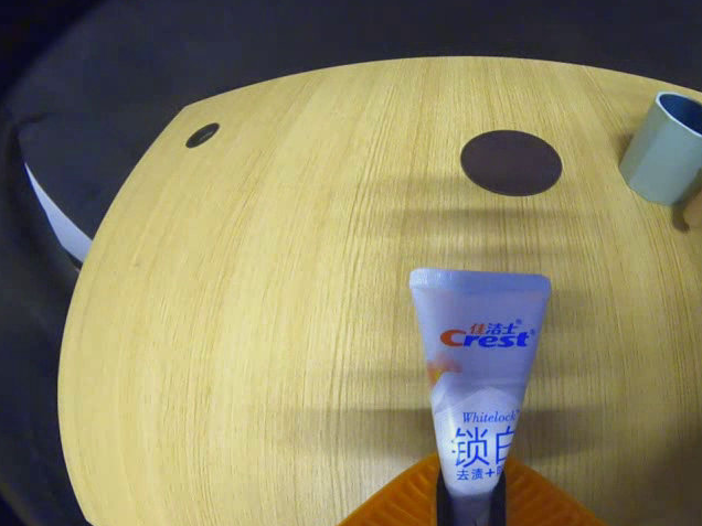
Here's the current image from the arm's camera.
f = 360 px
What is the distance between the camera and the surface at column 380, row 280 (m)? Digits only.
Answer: 0.236
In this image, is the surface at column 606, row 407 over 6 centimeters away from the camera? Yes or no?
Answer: yes
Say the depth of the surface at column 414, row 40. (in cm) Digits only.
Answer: 36.7
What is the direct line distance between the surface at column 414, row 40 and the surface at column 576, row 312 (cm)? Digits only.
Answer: 41.3
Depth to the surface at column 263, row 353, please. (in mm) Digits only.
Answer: 236
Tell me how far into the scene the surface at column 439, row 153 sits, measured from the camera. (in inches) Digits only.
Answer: 11.1
